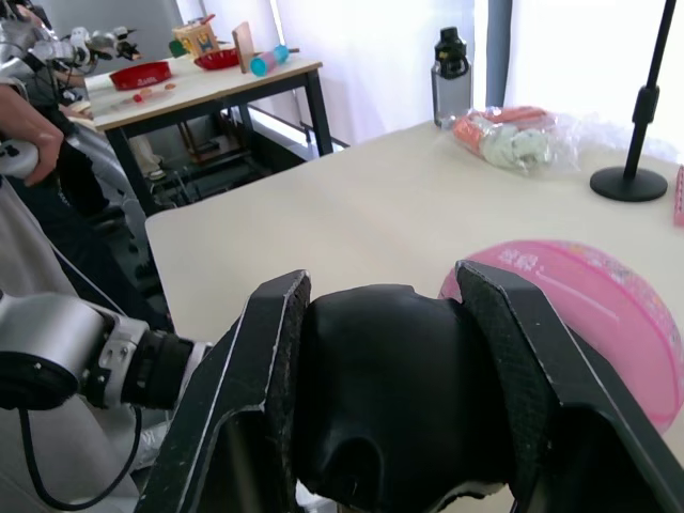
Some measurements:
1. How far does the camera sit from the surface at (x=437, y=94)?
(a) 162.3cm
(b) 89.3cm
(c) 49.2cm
b
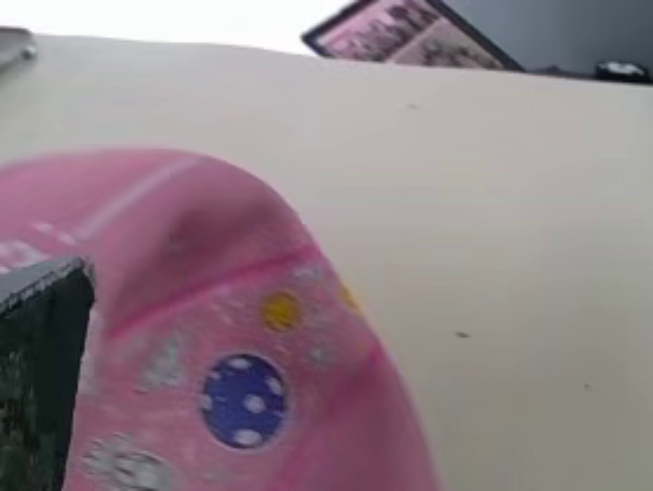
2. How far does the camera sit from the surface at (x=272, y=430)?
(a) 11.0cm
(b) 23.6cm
b
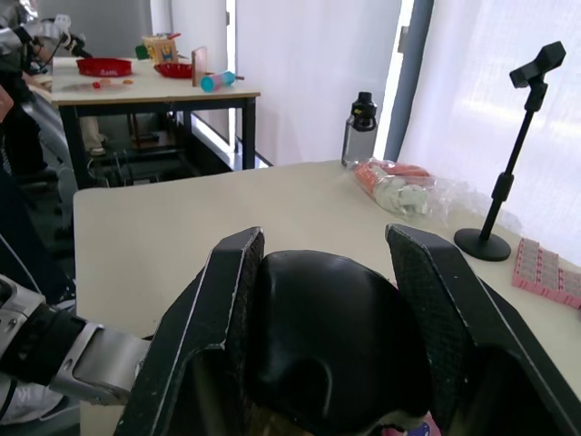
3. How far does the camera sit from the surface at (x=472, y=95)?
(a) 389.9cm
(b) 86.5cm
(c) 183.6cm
b
